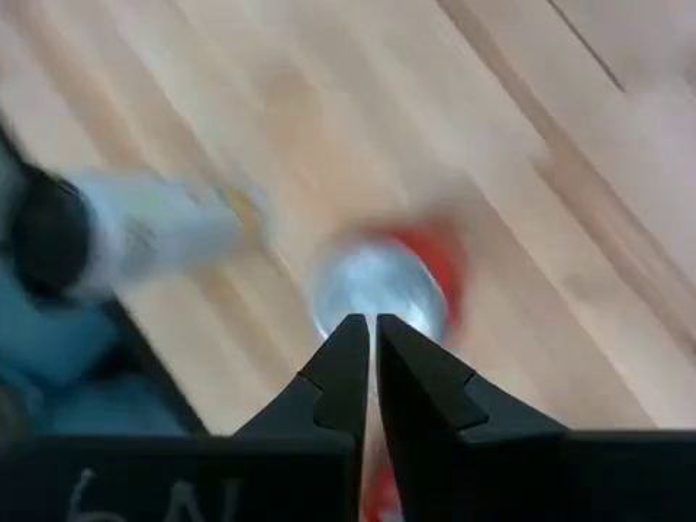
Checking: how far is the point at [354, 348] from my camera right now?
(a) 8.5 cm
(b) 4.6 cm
(a)
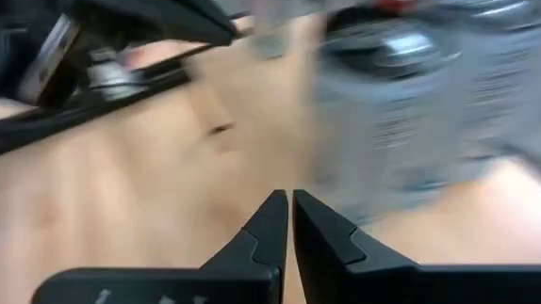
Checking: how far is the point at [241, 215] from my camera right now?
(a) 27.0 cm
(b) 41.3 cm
(b)
